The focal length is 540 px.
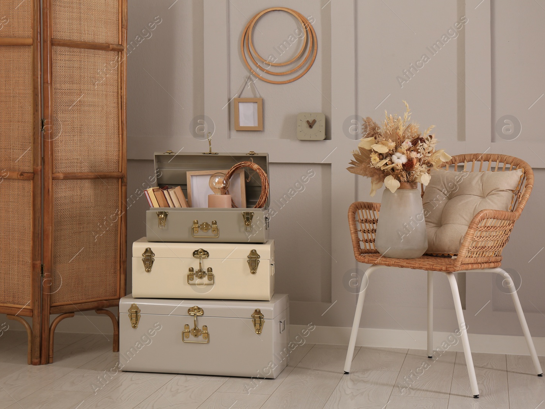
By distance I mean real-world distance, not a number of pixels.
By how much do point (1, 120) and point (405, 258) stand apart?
182 cm

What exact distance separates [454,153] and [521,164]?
353mm

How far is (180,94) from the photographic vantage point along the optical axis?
9.24 feet

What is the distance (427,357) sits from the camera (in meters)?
2.44

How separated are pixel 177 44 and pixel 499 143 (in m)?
1.67

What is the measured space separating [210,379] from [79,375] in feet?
1.77

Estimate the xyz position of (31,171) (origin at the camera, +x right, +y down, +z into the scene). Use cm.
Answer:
(-104, -14, 234)

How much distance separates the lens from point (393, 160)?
2010 mm

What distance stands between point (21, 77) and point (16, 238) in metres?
0.70

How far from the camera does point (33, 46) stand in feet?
7.56

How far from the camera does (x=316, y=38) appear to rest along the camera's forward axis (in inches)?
105

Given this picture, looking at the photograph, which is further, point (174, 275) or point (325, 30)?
point (325, 30)

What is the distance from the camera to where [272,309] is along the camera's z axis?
214 centimetres

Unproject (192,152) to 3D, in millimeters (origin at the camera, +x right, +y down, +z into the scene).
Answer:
(-376, -244, 2555)

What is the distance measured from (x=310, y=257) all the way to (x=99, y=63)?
1.36 meters

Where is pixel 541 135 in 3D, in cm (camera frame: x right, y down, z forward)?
(124, -32, 247)

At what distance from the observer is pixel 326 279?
2.72 metres

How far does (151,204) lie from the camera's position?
2325 millimetres

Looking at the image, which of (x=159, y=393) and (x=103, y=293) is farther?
(x=103, y=293)

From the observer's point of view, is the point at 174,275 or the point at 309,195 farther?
the point at 309,195

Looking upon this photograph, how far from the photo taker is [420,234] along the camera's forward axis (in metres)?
2.07
